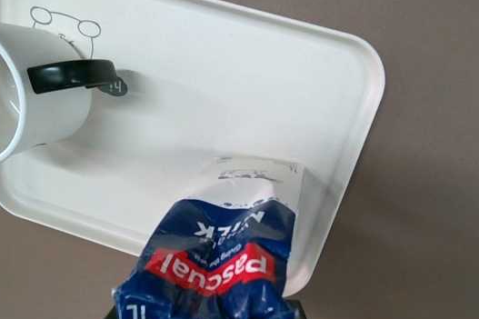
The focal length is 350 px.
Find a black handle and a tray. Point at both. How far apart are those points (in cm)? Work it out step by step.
Black handle: at (90, 73), depth ≈ 22.8 cm
Tray: at (224, 77), depth ≈ 26.9 cm
Offset in the image plane ≈ 8.6 cm
Depth offset = 26.9 - 22.8 = 4.1 cm
Distance = sqrt(offset in the image plane^2 + depth offset^2) = sqrt(8.6^2 + 4.1^2) = 9.5 cm
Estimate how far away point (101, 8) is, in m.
0.267
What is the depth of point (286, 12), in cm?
24.8
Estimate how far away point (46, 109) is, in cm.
23.0
